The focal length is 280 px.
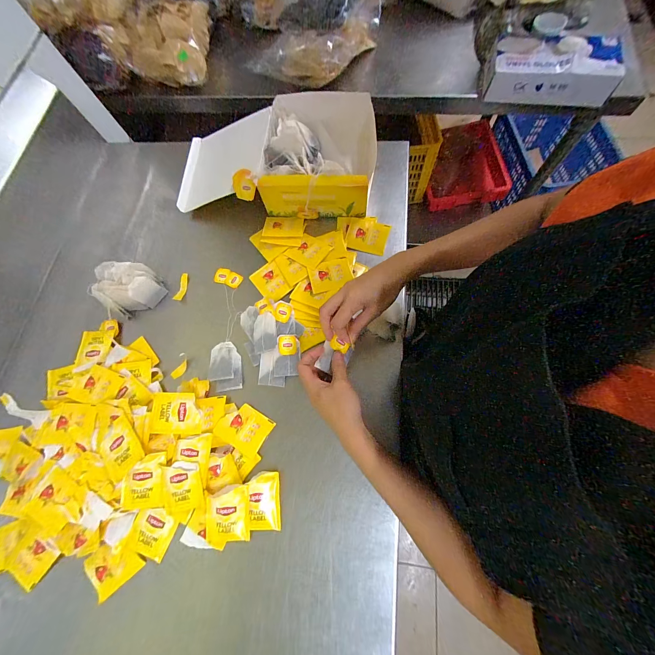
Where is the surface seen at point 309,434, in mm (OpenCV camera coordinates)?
(-25, 153, 396)

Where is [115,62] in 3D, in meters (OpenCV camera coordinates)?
(-0.530, -0.661, 0.692)

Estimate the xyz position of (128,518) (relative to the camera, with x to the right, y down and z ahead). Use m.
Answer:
(-0.271, 0.260, 0.376)

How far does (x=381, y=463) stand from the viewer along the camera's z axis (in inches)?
11.79

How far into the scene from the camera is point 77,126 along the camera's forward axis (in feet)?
1.845

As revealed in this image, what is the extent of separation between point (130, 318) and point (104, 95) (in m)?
0.684

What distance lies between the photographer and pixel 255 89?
0.712 m

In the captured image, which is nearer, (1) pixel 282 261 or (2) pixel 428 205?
(1) pixel 282 261

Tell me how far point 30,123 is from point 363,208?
0.619 metres

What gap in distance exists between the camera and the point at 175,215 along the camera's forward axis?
0.542 metres

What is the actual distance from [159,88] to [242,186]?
1.840 feet

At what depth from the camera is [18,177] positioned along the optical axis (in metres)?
0.486

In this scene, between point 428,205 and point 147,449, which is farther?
point 428,205

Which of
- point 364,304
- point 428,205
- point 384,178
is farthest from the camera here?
point 428,205

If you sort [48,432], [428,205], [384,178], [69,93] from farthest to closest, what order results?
[428,205]
[69,93]
[384,178]
[48,432]

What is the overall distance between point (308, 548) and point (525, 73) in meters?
0.960

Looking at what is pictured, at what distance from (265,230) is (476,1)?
90.7cm

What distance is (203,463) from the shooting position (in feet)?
1.264

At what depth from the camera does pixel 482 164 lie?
1.245 meters

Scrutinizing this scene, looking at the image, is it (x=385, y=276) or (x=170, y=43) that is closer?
(x=385, y=276)

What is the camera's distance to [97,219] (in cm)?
57.1

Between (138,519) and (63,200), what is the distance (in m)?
0.587

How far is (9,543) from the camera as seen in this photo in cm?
38.8
